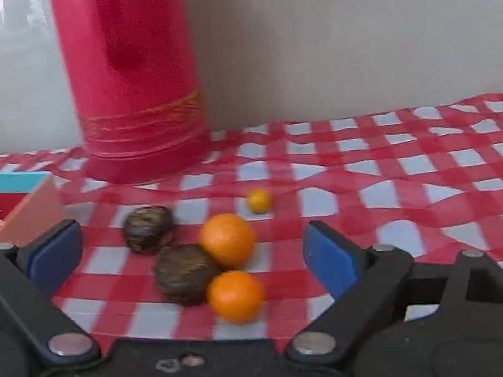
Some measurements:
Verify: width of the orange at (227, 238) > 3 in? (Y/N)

N

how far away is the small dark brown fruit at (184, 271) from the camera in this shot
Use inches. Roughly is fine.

10 in

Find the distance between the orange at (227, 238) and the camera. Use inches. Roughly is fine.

11 in

